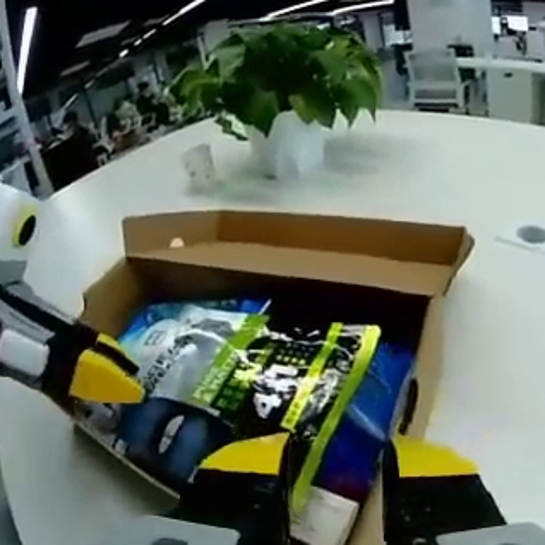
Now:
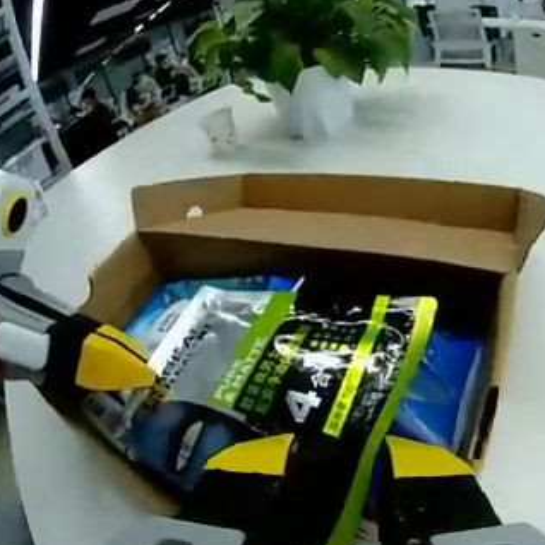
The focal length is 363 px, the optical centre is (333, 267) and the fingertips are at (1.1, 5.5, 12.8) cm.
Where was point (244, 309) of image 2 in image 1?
[221, 326]
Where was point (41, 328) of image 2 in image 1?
[42, 339]
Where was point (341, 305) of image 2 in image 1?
[303, 329]
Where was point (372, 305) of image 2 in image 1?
[328, 330]
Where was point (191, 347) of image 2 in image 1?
[174, 354]
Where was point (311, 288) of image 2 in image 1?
[276, 309]
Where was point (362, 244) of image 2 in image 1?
[319, 274]
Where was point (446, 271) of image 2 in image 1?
[385, 295]
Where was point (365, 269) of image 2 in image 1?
[321, 294]
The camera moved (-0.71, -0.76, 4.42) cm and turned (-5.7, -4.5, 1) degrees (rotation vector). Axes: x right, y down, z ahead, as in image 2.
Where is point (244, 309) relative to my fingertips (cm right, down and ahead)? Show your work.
Same point in image 1: (221, 326)
Lens distortion: too large to triangulate
Estimated depth ≈ 20.1 cm
Right of the camera ≈ -5.1 cm
Down from the camera ≈ 2.4 cm
Offset = (right, down, depth) − fingertips = (-5.1, 2.4, 20.1) − (1.1, 5.5, 12.8) = (-6.2, -3.1, 7.3) cm
Would the fingertips close on that exact spot? no
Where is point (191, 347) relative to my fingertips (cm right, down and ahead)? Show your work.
Same point in image 1: (174, 354)
Lens distortion: too large to triangulate
Estimated depth ≈ 18.9 cm
Right of the camera ≈ -8.0 cm
Down from the camera ≈ 4.4 cm
Offset = (right, down, depth) − fingertips = (-8.0, 4.4, 18.9) − (1.1, 5.5, 12.8) = (-9.1, -1.1, 6.1) cm
Would the fingertips close on that exact spot? no
